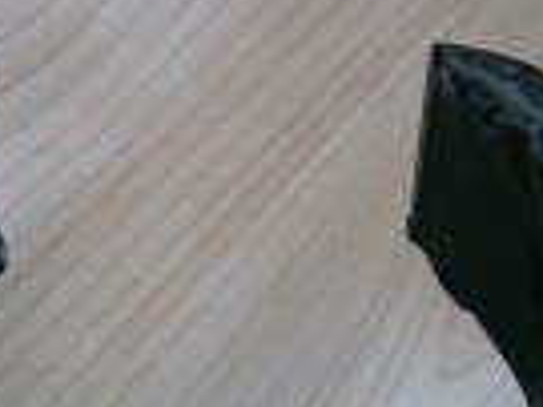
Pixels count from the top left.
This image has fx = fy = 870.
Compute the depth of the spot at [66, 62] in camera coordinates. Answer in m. 0.177
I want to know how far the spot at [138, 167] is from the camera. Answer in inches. 7.0
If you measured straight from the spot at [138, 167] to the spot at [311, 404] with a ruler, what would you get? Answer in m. 0.059
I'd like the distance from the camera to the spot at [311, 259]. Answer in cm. 19.5
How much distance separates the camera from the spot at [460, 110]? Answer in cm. 10.0
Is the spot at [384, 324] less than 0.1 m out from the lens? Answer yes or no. no
